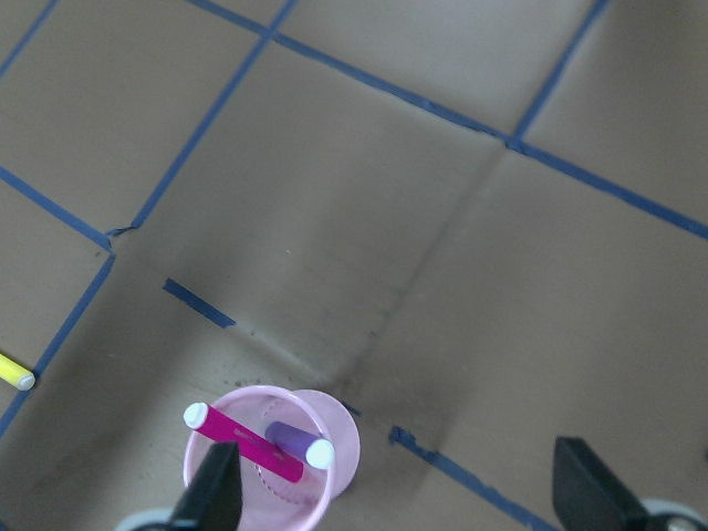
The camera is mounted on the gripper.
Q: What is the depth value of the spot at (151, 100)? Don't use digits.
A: four hundred seventy-four millimetres
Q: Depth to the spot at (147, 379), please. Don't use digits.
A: four hundred fourteen millimetres
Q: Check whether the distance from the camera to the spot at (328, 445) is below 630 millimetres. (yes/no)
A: yes
